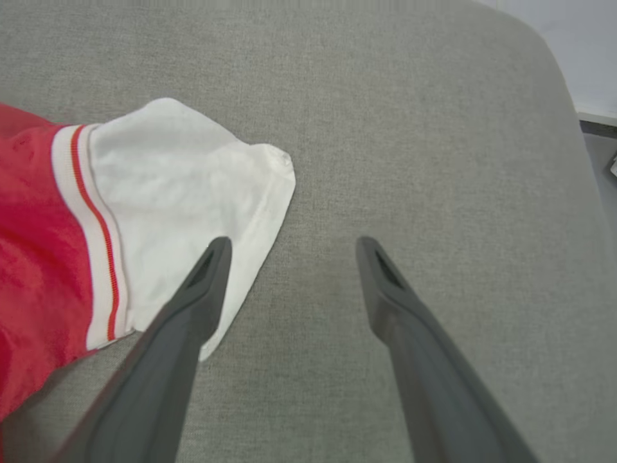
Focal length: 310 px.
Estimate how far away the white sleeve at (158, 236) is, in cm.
17.4
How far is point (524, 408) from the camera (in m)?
0.189
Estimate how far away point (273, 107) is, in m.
0.221
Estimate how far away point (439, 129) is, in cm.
23.5
